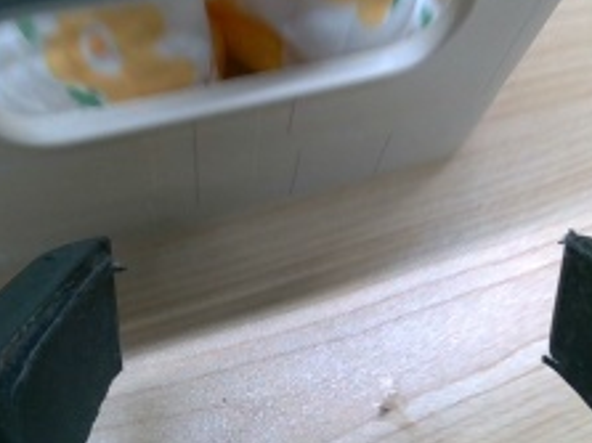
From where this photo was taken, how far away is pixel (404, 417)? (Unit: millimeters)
134 millimeters
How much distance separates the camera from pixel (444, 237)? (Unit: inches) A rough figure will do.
6 inches
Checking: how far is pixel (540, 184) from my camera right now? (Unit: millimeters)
174 millimeters
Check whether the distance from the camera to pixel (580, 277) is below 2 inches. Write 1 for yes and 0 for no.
0
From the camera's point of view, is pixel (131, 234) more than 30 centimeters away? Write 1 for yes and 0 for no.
0
